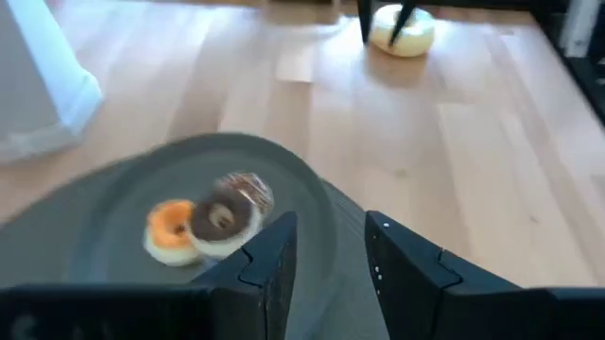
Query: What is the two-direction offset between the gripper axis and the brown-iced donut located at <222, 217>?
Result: left: 6.7 centimeters, then down: 4.5 centimeters
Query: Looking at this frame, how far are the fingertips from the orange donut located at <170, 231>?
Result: around 16.0 centimeters
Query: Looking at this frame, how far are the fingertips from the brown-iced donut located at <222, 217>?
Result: around 12.2 centimeters
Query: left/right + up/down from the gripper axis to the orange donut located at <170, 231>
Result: left: 10.9 centimeters, then down: 6.1 centimeters
